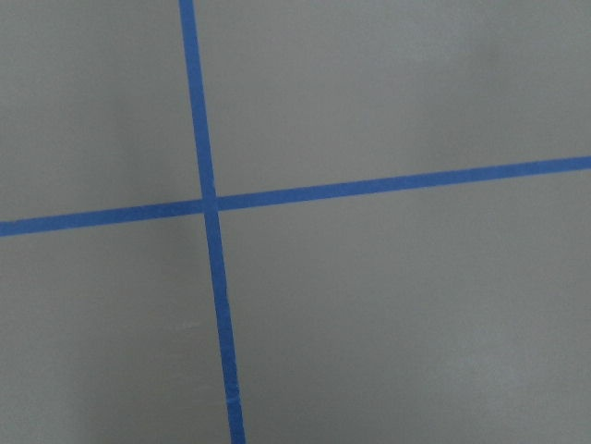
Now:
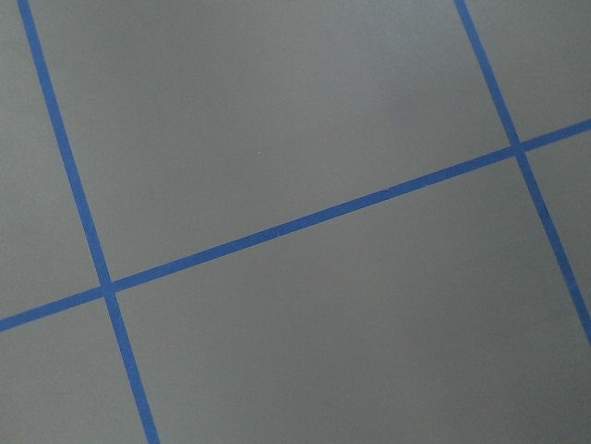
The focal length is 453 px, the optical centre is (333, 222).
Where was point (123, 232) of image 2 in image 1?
out of view
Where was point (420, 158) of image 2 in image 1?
[89, 181]
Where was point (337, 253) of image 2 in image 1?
out of view
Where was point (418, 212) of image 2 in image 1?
[68, 251]
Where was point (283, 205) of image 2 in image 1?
out of view
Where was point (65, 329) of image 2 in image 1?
out of view
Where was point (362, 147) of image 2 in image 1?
[14, 150]
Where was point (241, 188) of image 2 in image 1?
out of view
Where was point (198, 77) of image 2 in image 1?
out of view
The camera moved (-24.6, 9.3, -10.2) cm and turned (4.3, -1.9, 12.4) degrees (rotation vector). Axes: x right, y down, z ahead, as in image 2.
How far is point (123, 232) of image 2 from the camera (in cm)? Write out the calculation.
Same point in image 1: out of view, so can't triangulate
Depth by eye ≈ 40.9 cm
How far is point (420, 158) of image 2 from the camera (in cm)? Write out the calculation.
Same point in image 1: (89, 181)
Lens distortion: small
Without the rotation = (89, 181) rotated by (-4.3, 1.9, -12.4) degrees = (108, 266)
Shift in x = 108 - 420 = -312 px
Pixels from centre = 108 - 333 = -225 px
Depth = (focal length · move right - pixels from centre · move ahead) / shift = (453 · (-24.6) - (-225) · (-10.2)) / (-312) = (-11143.8 - 2295) / (-312) = -13438.8 / (-312) = 43.1 cm
